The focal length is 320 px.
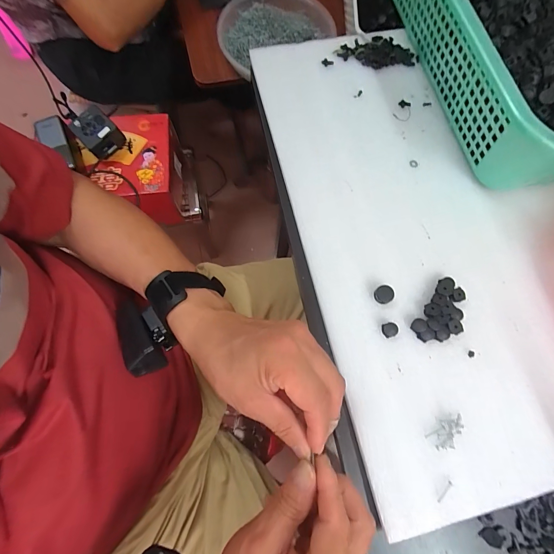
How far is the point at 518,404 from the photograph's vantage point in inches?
11.31

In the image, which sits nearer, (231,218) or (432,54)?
(432,54)

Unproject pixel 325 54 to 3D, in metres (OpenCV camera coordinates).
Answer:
(0.060, -0.274, 0.400)

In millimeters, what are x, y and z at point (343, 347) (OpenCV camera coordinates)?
(62, 66, 304)

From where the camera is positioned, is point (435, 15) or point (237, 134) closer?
point (435, 15)

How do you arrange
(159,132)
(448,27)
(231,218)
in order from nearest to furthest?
(448,27) → (159,132) → (231,218)

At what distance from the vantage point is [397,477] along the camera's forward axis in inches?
10.46

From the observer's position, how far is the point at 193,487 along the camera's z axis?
1.336ft

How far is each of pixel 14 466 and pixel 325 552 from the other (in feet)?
0.728

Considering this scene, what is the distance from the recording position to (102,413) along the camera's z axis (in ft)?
0.864

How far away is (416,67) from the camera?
401mm

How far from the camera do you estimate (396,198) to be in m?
0.348

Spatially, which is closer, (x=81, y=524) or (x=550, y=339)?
(x=81, y=524)

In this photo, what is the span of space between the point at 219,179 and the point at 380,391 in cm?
104.7

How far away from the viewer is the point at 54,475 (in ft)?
0.796

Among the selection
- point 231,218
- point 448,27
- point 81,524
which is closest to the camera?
point 81,524

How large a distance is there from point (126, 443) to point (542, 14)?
0.628 m

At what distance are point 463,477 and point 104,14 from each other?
86.6cm

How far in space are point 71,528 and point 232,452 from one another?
0.242 meters

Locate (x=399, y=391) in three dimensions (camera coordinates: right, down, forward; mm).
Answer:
(109, 102, 288)

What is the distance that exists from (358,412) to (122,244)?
0.880ft

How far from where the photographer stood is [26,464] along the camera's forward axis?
0.772ft

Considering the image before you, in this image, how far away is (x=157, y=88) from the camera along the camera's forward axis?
2.694 ft
